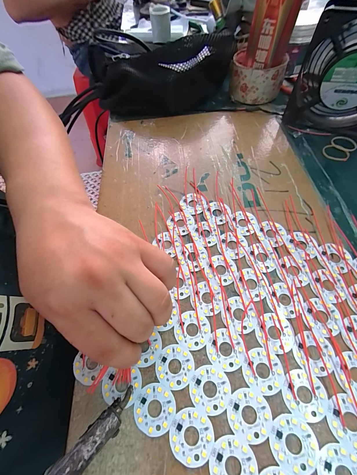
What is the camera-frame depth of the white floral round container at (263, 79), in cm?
34.1
